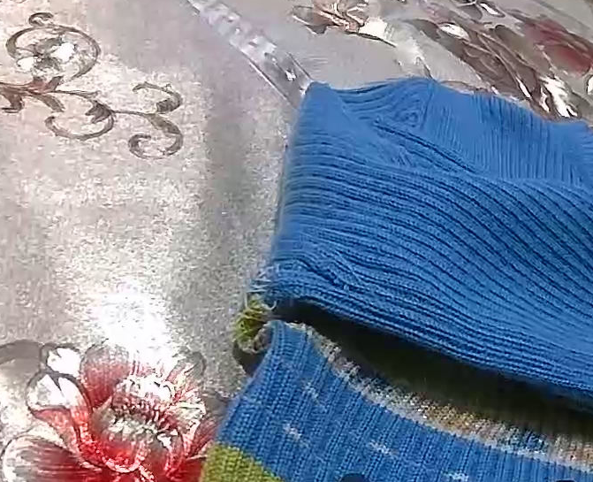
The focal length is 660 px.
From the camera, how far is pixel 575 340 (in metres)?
0.18

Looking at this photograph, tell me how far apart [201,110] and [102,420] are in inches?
5.03

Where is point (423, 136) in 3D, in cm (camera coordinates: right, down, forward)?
(4.6, -3.9, 23.9)

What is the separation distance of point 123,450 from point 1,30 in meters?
0.17

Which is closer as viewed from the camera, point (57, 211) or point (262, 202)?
point (57, 211)

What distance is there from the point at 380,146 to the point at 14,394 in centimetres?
14.7

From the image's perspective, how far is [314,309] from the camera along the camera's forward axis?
0.574ft

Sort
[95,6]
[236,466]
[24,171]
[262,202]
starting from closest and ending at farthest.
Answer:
1. [236,466]
2. [24,171]
3. [262,202]
4. [95,6]

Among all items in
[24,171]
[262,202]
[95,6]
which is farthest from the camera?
[95,6]

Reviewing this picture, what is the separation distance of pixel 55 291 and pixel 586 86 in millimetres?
358

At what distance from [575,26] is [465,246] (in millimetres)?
394

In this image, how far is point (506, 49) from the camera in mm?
393

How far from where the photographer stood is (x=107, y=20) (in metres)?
0.25

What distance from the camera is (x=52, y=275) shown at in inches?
6.58

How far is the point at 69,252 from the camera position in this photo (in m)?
0.17

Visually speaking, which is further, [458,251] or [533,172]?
[533,172]

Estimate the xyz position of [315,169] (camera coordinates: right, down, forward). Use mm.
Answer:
(6, -23, 213)

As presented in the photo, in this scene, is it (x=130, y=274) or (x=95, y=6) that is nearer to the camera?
(x=130, y=274)

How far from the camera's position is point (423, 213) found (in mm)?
201

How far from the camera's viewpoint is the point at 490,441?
0.17 meters

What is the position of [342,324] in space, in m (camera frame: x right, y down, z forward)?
(0.012, 0.022, 0.176)

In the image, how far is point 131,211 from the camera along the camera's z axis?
0.635 feet

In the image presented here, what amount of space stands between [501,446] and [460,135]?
0.14 m
